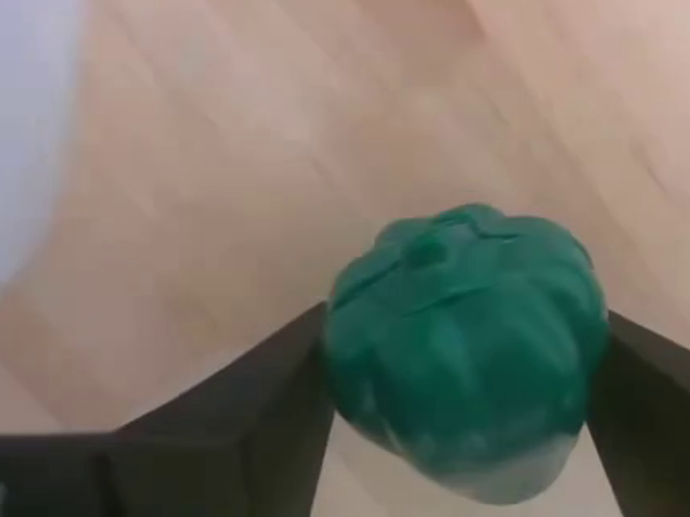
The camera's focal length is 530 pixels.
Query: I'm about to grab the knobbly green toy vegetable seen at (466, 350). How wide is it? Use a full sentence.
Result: To fit around the knobbly green toy vegetable seen at (466, 350), the fingers should spread 0.045 m.
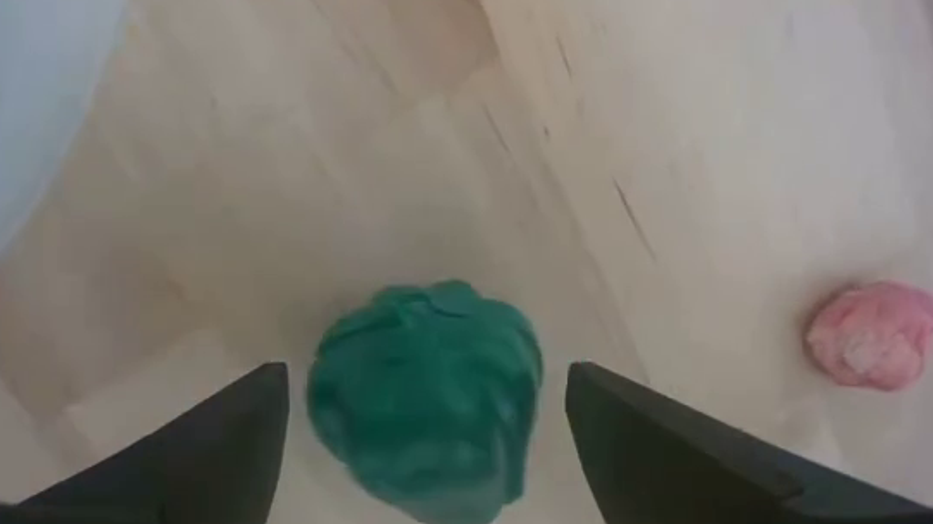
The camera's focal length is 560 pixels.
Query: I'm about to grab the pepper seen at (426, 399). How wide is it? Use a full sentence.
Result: To fit around the pepper seen at (426, 399), the fingers should spread 0.044 m.
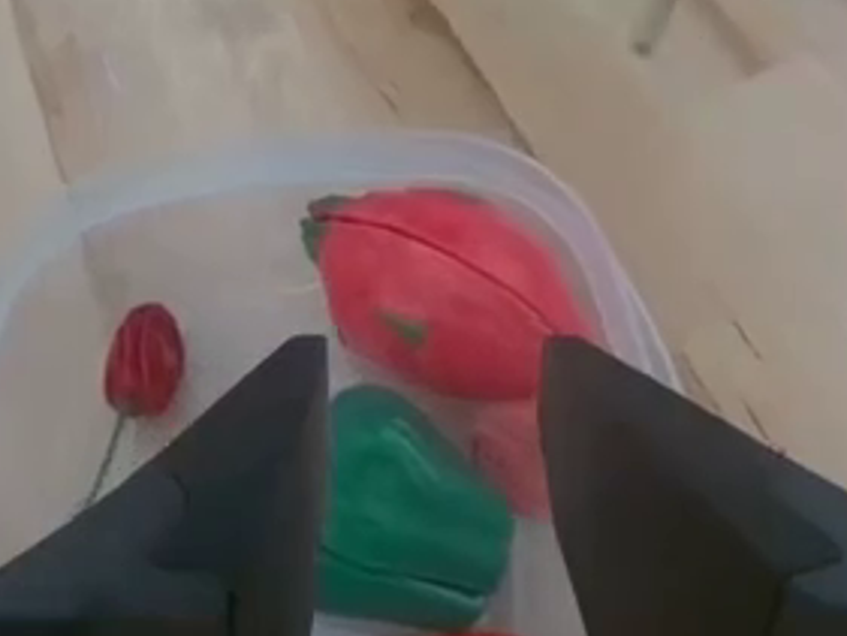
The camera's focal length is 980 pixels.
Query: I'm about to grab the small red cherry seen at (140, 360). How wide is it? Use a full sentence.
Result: To fit around the small red cherry seen at (140, 360), the fingers should spread 0.021 m.
